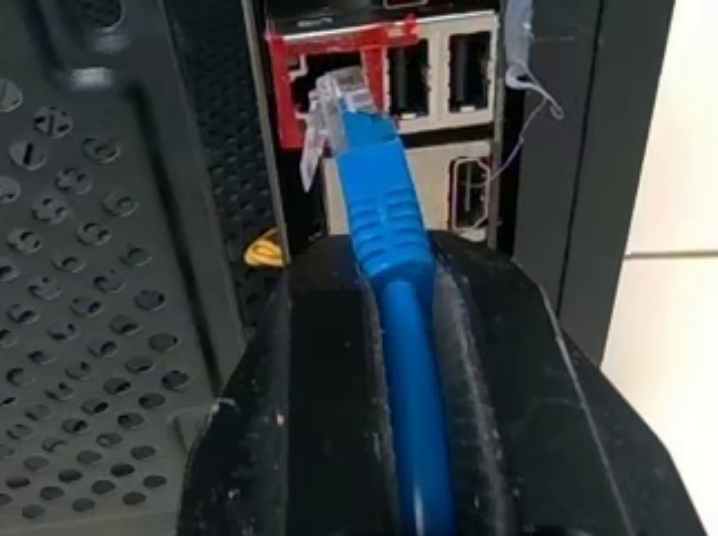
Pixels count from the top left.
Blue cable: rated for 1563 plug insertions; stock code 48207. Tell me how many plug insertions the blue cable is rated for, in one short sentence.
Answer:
The blue cable is rated for 1563 plug insertions.
Find the depth of the red-framed port @ column 305, row 74. Measure in centimetres.
Answer:
about 12.7 cm
Could you estimate how far point column 52, row 39 is from the camera? Measure in centimetres.
Answer:
about 11.2 cm
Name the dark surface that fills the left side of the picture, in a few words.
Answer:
a metal panel with round holes
Please report the distance between the lens and point column 63, row 412. Measure in centimetres.
Answer:
about 16.6 cm
Give me the range from the camera to point column 573, row 436. Measure in centimetres.
Answer:
about 6.4 cm
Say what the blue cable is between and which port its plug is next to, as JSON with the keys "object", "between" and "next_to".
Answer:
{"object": "blue cable", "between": "black gripper fingers", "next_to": "red-framed port"}
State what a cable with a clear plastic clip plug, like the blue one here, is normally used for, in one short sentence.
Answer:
It is normally used to connect a computer or other device to a wired network.
